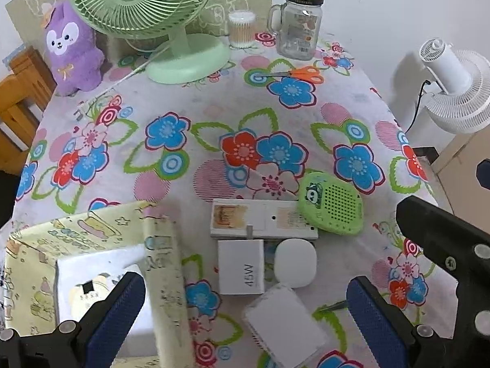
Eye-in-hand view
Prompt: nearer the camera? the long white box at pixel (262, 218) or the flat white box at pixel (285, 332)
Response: the flat white box

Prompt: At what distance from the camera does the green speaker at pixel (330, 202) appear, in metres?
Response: ~0.283 m

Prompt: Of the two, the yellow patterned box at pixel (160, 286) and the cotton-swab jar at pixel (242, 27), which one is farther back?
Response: the cotton-swab jar

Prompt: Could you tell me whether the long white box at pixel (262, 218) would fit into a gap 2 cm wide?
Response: no

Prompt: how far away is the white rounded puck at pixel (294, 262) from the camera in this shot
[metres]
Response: ~0.262 m

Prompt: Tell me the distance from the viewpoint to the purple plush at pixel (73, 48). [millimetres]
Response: ~337 mm

